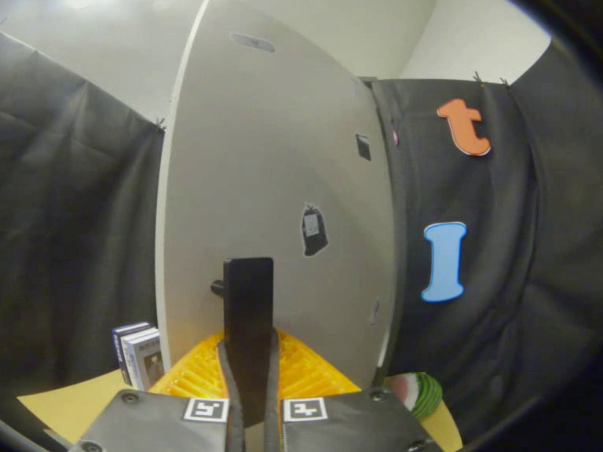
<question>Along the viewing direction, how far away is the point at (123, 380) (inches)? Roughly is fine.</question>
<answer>The camera is 22 inches from the point at (123, 380).</answer>
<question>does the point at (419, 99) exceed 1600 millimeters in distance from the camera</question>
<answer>No.</answer>
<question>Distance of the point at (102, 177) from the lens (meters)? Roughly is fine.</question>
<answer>I'd say 0.72 meters.</answer>
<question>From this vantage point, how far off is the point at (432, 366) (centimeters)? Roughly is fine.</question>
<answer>Roughly 71 centimeters.</answer>
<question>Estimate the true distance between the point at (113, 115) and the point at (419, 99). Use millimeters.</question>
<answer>approx 1177 millimeters</answer>
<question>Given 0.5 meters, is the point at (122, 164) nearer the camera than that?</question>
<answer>No.</answer>
